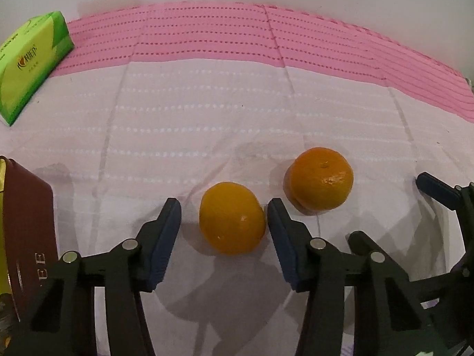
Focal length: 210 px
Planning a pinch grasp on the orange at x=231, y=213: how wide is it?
1.3 in
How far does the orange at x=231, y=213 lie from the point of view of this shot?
3.8 in
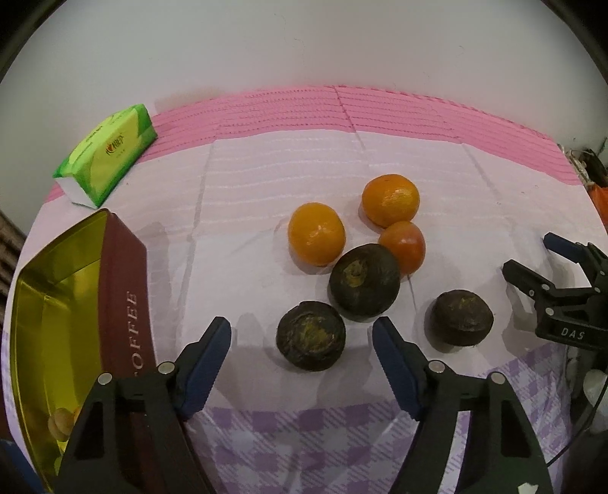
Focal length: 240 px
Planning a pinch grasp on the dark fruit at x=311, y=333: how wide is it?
1.4 in
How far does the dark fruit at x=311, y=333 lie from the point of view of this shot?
4.2 in
